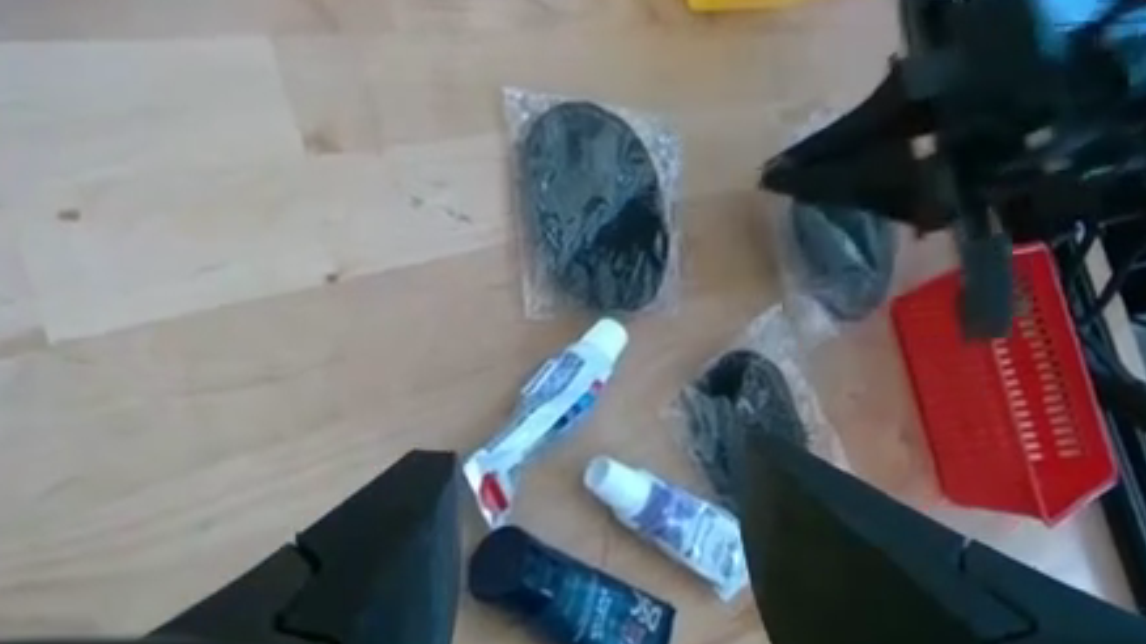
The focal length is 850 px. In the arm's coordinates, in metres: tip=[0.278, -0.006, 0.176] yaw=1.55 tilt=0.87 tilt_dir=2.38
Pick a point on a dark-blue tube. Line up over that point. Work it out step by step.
Dark-blue tube: pixel (590, 611)
Going straight down, the gripper lands at: (162, 503)
Gap right in the picture ≈ 0.143 m
Gap up in the picture ≈ -0.036 m
Picture right, in the arm's axes = (cos(yaw), sin(yaw)) = (cos(1.55), sin(1.55)) = (0.021, 1.000)
Picture up, in the arm's axes = (-sin(yaw), cos(yaw)) = (-1.000, 0.021)
Move = gap right · picture right + gap up · picture up = 0.143 · (0.021, 1.000) + (-0.036) · (-1.000, 0.021) = (0.039, 0.142) m
New position = tip + move = (0.278, -0.006) + (0.039, 0.142) = (0.317, 0.136) m
Distance to move = √(0.039² + 0.142²) = 0.147 m
Already lined up (within 0.02 m)? 0.147 ≥ 0.02, so no
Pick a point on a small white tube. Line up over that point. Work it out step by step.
Small white tube: pixel (676, 519)
Going straight down, the gripper lands at: (162, 503)
Gap right in the picture ≈ 0.192 m
Gap up in the picture ≈ -0.003 m
Picture right, in the arm's axes = (cos(yaw), sin(yaw)) = (cos(1.55), sin(1.55)) = (0.021, 1.000)
Picture up, in the arm's axes = (-sin(yaw), cos(yaw)) = (-1.000, 0.021)
Move = gap right · picture right + gap up · picture up = 0.192 · (0.021, 1.000) + (-0.003) · (-1.000, 0.021) = (0.007, 0.192) m
New position = tip + move = (0.278, -0.006) + (0.007, 0.192) = (0.285, 0.186) m
Distance to move = √(0.007² + 0.192²) = 0.192 m
Already lined up (within 0.02 m)? 0.192 ≥ 0.02, so no
